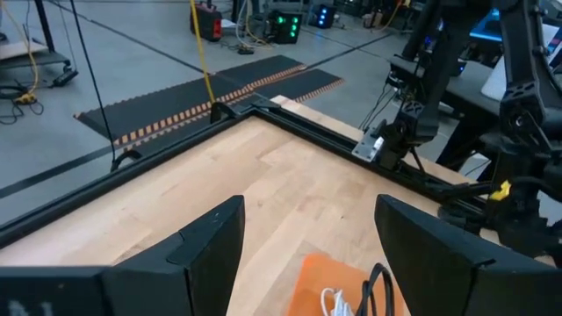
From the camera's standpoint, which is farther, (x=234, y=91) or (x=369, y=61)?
(x=369, y=61)

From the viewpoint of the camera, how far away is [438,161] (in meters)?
0.895

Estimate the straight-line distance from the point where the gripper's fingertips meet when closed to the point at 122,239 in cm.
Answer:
37.5

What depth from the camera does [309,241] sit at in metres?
0.455

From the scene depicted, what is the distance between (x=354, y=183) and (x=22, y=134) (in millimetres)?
2066

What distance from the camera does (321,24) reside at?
17.439ft

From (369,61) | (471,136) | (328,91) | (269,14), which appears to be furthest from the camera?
(369,61)

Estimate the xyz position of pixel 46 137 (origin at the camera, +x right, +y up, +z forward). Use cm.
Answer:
(-146.2, 14.5, 173.3)

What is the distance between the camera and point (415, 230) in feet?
0.257

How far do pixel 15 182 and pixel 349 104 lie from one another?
8.787ft

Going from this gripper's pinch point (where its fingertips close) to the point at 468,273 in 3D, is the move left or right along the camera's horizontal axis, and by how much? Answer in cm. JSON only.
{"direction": "right", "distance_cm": 2.9}

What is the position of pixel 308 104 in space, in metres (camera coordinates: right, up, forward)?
(0.248, 0.556, 2.788)

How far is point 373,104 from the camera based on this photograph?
3.111 m

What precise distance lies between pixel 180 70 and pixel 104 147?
135.5cm

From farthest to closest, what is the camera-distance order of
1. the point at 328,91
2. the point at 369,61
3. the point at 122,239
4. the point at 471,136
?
the point at 369,61 > the point at 328,91 > the point at 471,136 > the point at 122,239

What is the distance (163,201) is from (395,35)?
251.40 inches

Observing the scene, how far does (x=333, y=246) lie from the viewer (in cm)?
45.8

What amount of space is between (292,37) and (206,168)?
4335 mm

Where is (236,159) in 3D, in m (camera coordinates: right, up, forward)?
(-0.096, 0.003, 0.585)

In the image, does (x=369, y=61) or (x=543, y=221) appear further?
(x=369, y=61)

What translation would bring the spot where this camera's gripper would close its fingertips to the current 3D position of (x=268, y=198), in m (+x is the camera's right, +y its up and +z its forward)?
(-0.037, -0.049, 0.404)

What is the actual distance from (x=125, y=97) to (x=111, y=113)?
0.874 ft

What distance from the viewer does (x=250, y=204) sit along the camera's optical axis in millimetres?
495

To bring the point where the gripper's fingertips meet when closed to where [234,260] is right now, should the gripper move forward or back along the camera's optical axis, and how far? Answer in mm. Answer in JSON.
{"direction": "back", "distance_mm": 18}

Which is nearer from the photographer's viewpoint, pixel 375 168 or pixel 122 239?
pixel 122 239

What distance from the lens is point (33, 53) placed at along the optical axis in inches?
88.06

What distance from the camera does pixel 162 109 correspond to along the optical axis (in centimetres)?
218.7
